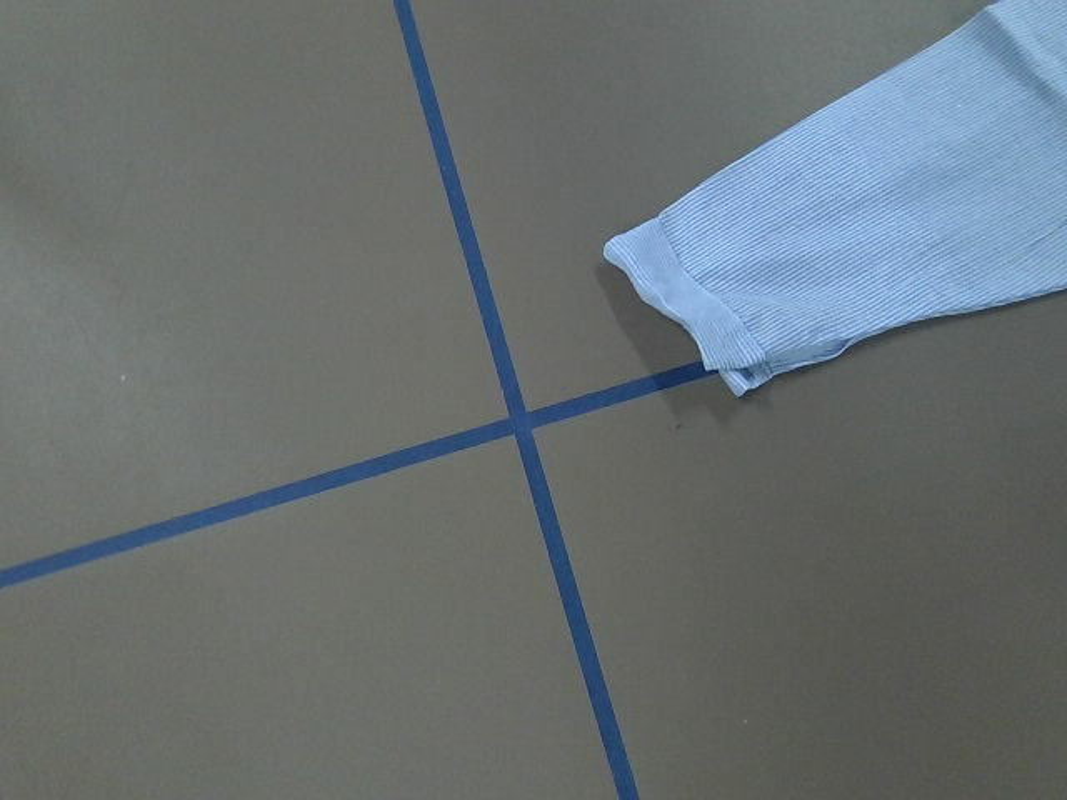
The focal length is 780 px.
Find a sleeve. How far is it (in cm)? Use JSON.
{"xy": [909, 204], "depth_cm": 45.0}
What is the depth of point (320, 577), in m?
0.429
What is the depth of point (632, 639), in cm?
41.1
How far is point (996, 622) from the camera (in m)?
0.400
